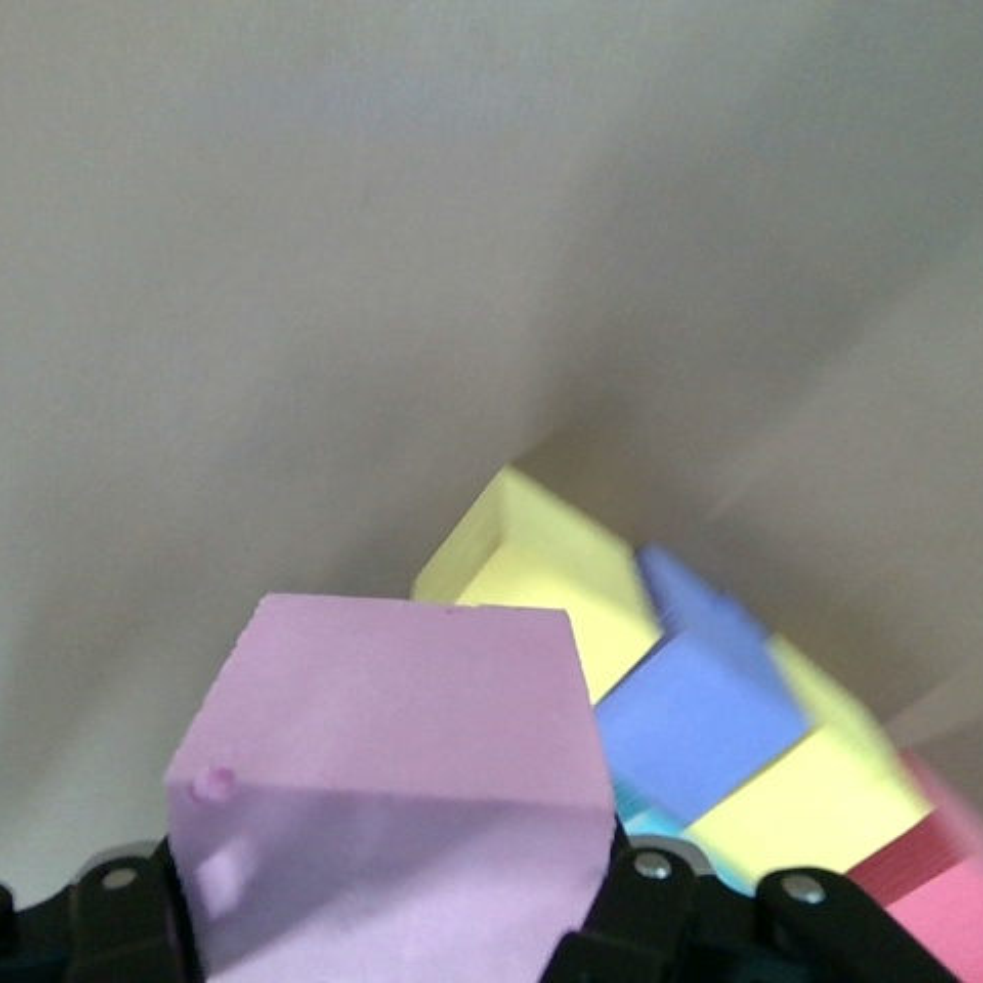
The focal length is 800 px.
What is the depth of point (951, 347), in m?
0.268
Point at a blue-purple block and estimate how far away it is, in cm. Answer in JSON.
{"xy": [703, 715], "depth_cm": 25.4}
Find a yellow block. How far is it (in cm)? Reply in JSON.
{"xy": [525, 551], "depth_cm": 23.2}
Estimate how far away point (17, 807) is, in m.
0.368
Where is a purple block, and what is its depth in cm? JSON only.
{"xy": [388, 779], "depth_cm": 10.5}
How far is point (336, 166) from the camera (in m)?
0.253
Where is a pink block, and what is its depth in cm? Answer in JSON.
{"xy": [971, 906], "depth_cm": 28.6}
